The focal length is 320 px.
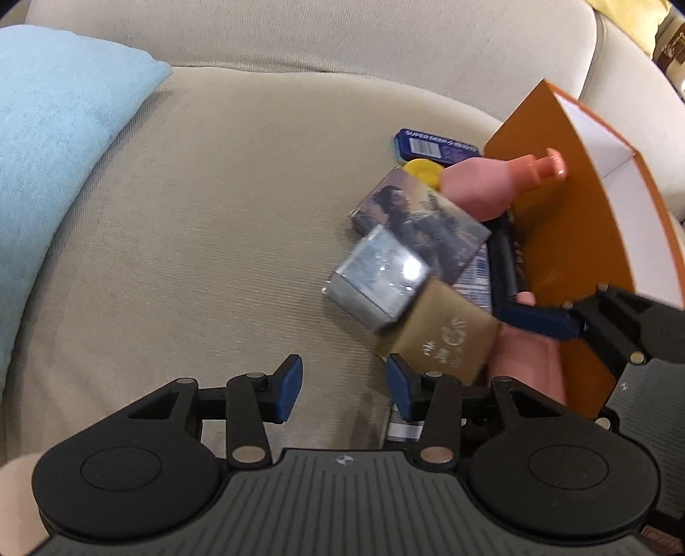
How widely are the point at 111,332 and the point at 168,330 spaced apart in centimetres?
4.9

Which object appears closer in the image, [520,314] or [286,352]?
[520,314]

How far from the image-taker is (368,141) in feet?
0.968

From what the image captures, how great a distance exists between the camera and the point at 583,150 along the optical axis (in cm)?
17.5

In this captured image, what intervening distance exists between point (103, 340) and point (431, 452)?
234mm

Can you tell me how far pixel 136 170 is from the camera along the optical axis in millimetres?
232

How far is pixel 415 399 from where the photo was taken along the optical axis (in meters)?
0.103

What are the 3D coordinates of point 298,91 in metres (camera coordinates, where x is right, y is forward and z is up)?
(-0.056, 0.305, 0.217)

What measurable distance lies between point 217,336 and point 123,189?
163 mm

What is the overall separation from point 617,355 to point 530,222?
5.87 inches

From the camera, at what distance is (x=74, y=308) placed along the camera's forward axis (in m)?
0.185

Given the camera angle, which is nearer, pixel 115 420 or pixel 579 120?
pixel 115 420

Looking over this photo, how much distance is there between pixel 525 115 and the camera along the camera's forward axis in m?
0.233

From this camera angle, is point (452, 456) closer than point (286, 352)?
Yes

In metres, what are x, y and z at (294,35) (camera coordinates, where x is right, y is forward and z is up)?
(-0.068, 0.305, 0.314)

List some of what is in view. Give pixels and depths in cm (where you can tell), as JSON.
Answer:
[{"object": "blue pillow", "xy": [55, 141]}, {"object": "orange box", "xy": [566, 222], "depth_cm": 19.6}]

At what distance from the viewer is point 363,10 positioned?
0.286 m

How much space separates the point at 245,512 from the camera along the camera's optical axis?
0.139 ft
